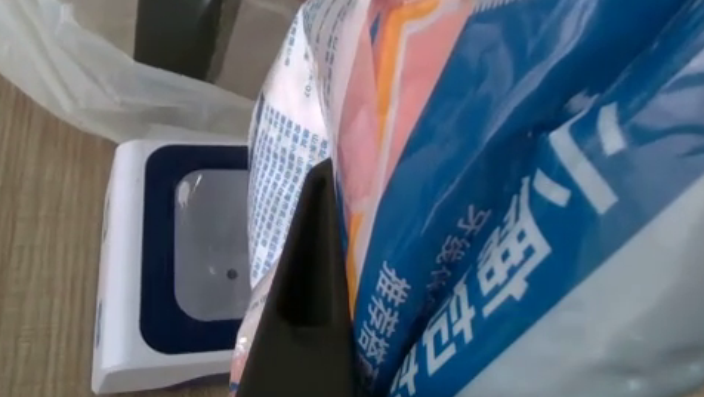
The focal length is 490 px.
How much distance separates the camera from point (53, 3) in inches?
7.64

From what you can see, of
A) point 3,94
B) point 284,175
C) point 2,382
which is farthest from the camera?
point 3,94

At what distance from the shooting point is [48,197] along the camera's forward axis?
213 mm

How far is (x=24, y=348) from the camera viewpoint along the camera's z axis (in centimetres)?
18.3

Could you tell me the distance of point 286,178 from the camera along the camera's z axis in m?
0.117

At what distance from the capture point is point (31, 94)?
22.3cm

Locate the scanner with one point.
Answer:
[169, 274]

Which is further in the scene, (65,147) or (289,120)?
(65,147)

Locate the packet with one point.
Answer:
[546,193]

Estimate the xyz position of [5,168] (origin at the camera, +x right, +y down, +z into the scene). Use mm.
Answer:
(-159, -14, 211)

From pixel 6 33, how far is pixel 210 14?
0.097 metres

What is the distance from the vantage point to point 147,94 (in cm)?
20.7

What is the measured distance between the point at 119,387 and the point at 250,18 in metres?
0.211

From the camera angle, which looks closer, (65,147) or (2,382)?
(2,382)

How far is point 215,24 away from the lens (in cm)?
21.2

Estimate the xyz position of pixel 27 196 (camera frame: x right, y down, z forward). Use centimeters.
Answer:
(-14.7, -0.1, 21.0)

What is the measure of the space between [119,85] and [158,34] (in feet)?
0.095

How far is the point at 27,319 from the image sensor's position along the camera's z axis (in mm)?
188
